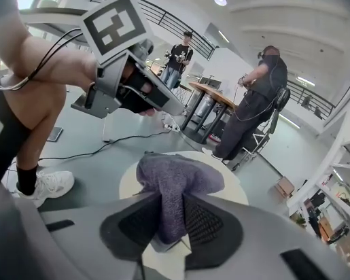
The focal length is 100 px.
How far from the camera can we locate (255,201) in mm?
940

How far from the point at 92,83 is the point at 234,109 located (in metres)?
1.54

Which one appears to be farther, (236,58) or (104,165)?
(236,58)

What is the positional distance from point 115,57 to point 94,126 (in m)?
0.92

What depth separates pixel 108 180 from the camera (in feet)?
1.55

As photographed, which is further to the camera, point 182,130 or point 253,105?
point 182,130

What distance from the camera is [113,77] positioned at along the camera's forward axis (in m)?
0.09

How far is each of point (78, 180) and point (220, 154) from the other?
1.34m

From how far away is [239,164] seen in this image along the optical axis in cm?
130.0

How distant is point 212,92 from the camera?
114.0 centimetres

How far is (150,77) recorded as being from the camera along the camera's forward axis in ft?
0.38

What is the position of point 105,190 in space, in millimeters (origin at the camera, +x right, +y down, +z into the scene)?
(-347, 255, 421)

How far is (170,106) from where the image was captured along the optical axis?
0.16m

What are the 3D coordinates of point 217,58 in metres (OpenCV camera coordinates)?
(2.097, -3.925, 4.015)

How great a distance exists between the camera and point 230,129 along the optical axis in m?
1.09

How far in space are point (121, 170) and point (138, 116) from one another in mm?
966

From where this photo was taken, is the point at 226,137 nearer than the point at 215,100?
Yes
